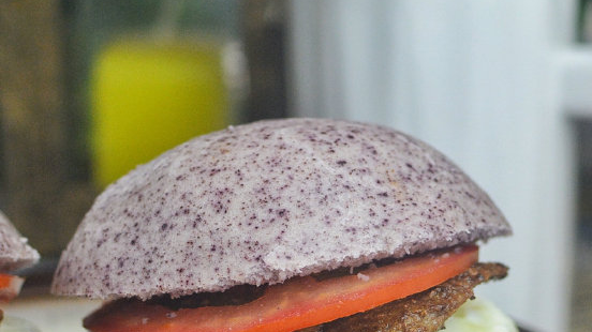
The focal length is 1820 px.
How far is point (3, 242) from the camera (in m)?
0.404
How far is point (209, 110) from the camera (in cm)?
63.9
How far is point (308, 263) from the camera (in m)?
0.380
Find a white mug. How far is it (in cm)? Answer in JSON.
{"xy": [461, 73], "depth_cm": 54.9}
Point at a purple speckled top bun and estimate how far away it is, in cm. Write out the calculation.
Position in the image: (271, 211)
Edges: (72, 240), (471, 182)
Span in pixels = √((471 - 72)² + (240 - 182)²) = 403 px
True span ≈ 8.8 cm
Depth = focal length · true span / span in pixels = 1820 · 8.8 / 403 = 39.7 cm
